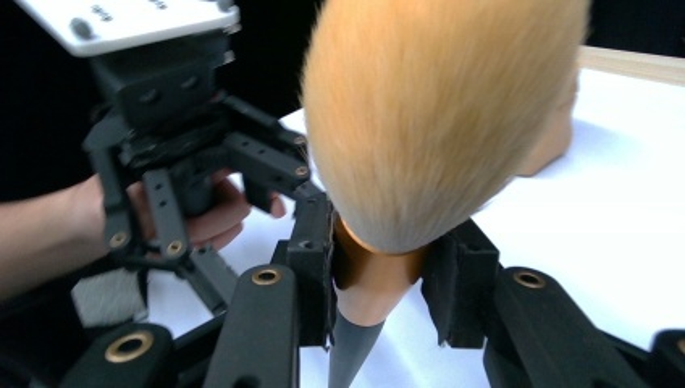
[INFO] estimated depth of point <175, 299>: 294 millimeters
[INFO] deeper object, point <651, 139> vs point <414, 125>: Point <651, 139>
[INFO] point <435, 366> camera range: 196 millimeters
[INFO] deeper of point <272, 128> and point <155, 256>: Point <272, 128>
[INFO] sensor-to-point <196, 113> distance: 185 millimeters
